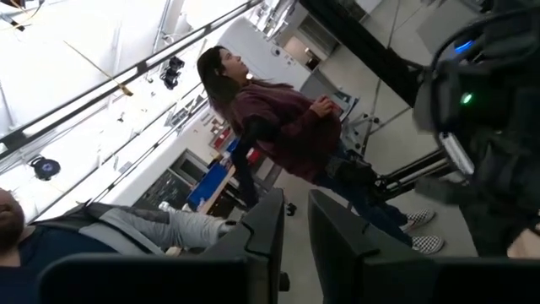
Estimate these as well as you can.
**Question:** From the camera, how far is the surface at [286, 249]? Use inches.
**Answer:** 118.4

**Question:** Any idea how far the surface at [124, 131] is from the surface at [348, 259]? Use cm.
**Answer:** 522.9

